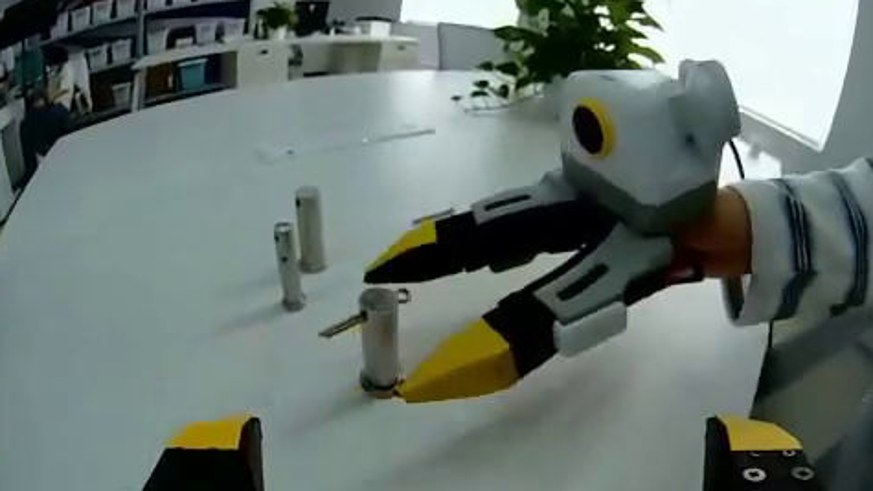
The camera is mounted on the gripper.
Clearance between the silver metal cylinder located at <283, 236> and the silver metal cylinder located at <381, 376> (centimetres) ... 7.5
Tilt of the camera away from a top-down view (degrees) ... 57
